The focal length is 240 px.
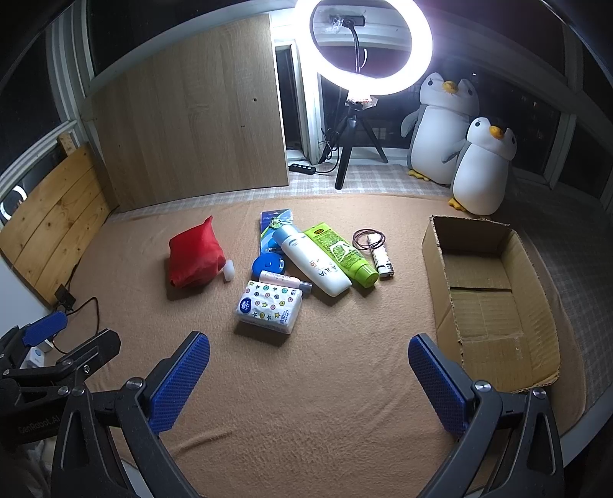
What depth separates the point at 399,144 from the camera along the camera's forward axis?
0.56 meters

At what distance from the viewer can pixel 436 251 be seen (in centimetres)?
27.9

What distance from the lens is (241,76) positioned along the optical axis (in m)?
0.36

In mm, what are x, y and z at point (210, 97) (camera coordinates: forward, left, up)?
(384, 209, 364)

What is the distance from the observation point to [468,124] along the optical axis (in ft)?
1.18

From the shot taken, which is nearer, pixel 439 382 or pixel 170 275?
pixel 439 382

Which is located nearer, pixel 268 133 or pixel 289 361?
pixel 289 361

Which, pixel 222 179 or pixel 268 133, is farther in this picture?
pixel 222 179

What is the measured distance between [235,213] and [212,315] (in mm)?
234

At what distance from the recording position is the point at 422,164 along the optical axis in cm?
47.7

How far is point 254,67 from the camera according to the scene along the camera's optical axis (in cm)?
34.5

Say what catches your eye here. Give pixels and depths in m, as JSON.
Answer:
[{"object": "round blue lidded tin", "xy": [266, 264], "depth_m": 0.352}, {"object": "open brown cardboard box", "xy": [487, 290], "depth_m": 0.287}, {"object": "red fabric pouch", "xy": [195, 254], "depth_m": 0.340}, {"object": "green squeeze tube", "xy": [345, 252], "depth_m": 0.353}, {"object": "small patterned lighter", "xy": [381, 261], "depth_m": 0.340}, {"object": "blue carded packet", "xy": [266, 237], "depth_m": 0.401}]

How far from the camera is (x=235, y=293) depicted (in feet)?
1.12

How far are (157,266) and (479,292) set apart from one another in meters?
0.56

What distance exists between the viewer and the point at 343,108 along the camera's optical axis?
0.44m

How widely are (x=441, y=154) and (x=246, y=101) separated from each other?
42.9cm

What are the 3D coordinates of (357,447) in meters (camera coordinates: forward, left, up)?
(0.194, -0.053, -0.193)

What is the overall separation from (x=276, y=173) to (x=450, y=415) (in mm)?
527
